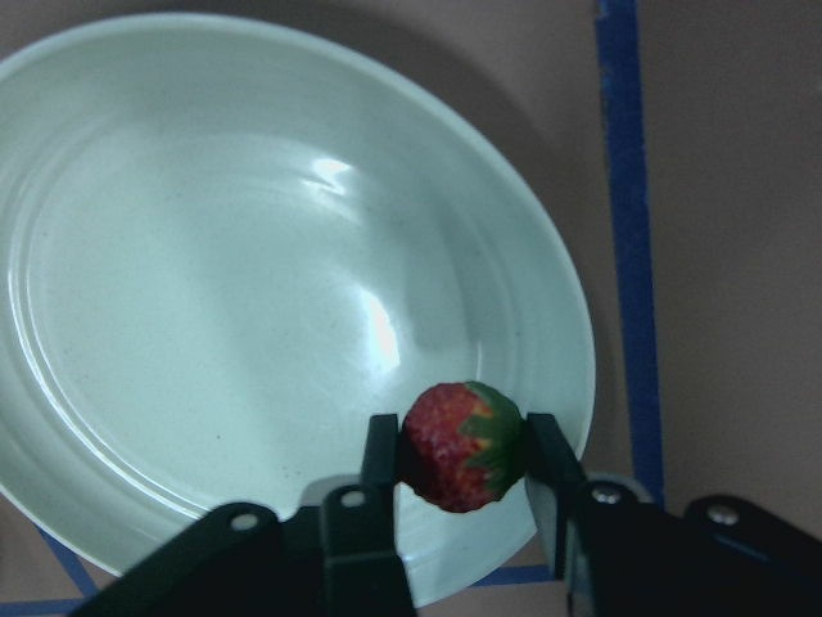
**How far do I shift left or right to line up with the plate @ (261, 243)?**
Left: 58 millimeters.

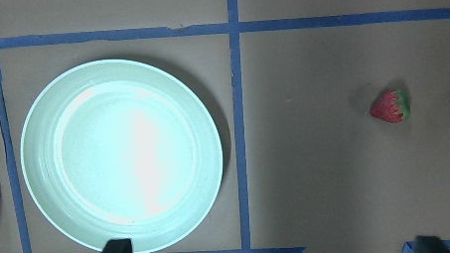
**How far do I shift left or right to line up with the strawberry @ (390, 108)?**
Right: 122 millimeters.

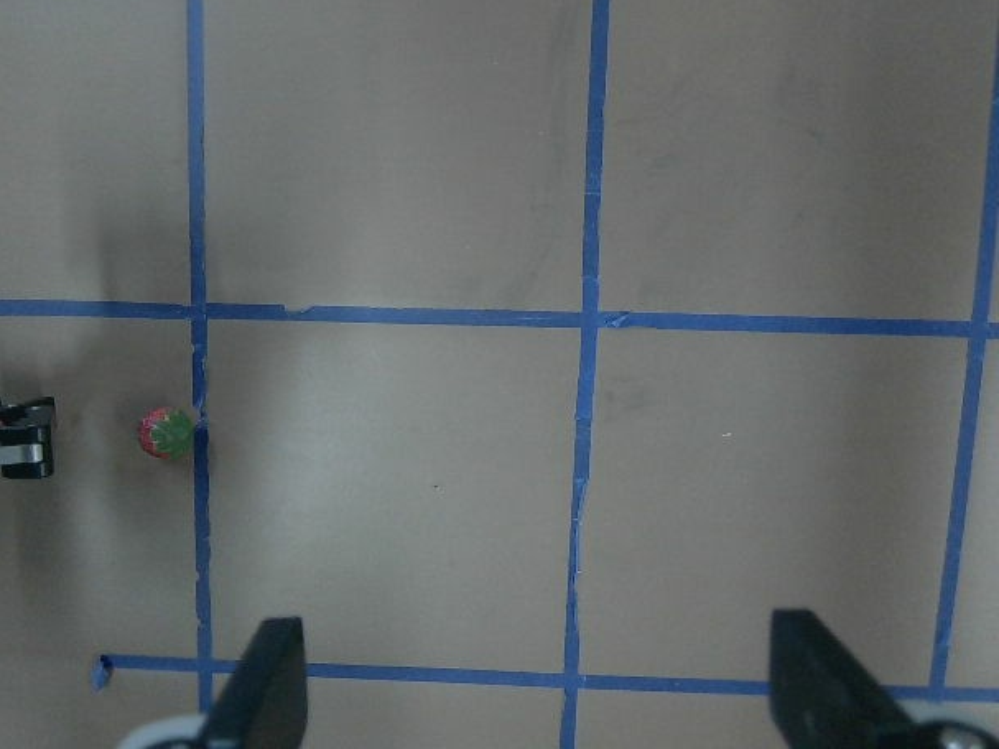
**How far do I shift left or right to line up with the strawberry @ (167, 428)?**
Left: 200 millimeters.

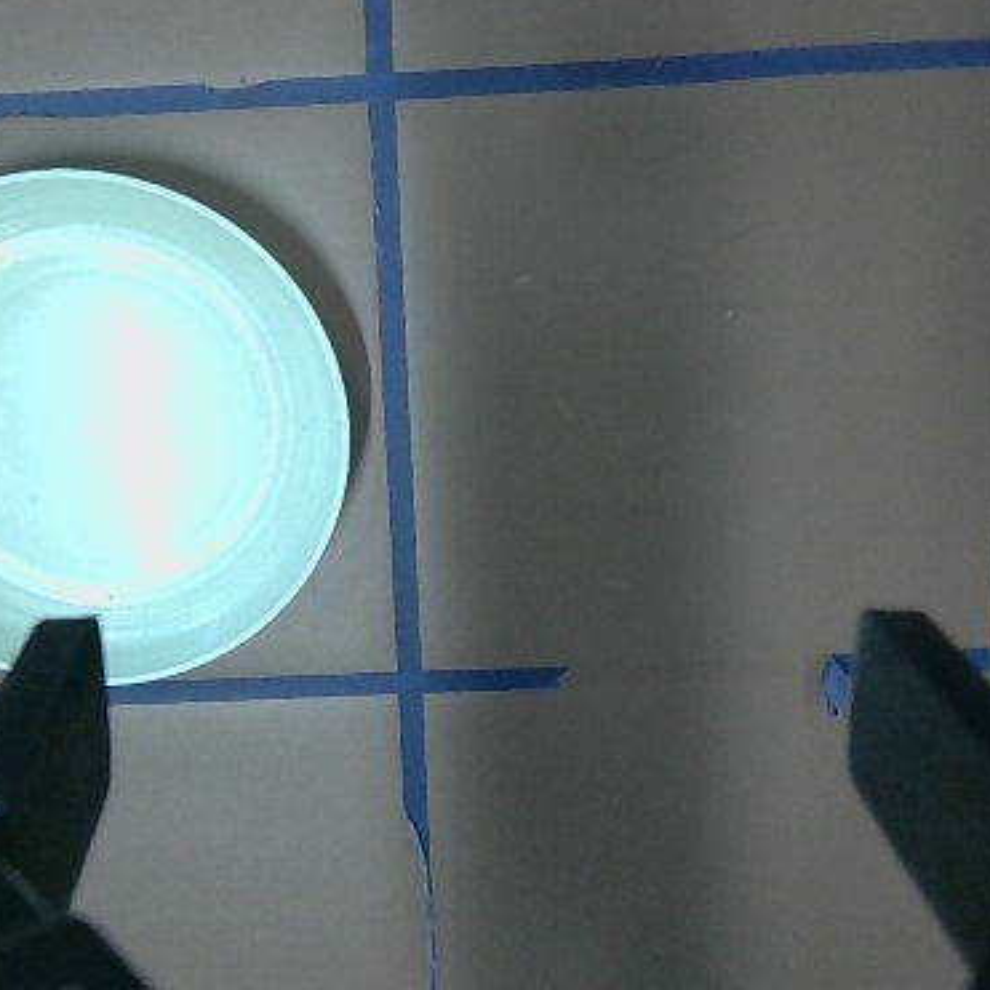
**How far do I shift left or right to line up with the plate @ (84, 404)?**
Left: 133 millimeters.

